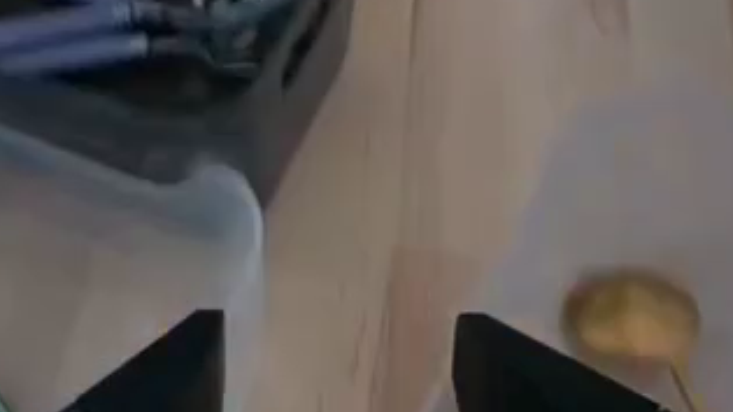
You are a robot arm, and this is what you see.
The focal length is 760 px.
- Of the two, the spot at pixel (480, 64) and the spot at pixel (499, 275), which one is farther back?
= spot at pixel (480, 64)
- Any idea how far the spot at pixel (554, 178) is from the spot at pixel (287, 29)? Report lengths in cm. Number only.
= 11.9
- How far does the camera sit from the spot at pixel (287, 29)? Report lengths in cm. Number only.
= 22.8
